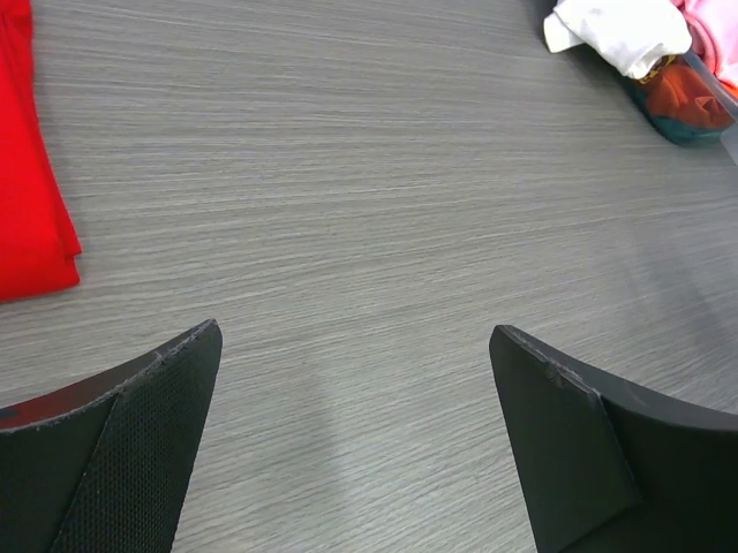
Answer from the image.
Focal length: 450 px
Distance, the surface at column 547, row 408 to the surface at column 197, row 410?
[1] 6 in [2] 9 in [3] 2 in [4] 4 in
4
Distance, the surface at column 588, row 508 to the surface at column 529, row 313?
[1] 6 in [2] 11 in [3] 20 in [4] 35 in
2
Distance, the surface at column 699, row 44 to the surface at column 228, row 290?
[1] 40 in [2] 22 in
2
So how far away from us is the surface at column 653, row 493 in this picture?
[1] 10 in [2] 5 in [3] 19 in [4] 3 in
4
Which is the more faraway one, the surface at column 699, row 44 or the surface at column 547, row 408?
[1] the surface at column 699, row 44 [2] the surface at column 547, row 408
1
